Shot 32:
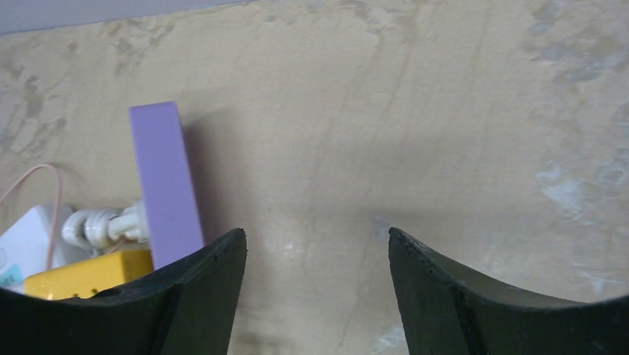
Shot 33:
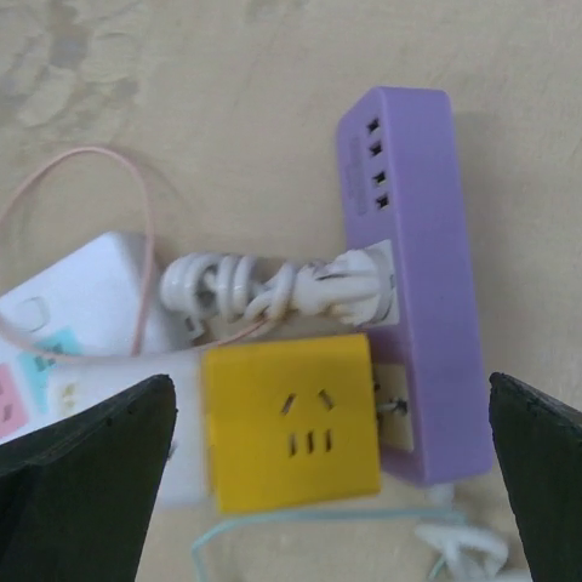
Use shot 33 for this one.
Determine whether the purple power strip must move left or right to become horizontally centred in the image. left
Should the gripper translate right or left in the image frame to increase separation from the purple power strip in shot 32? right
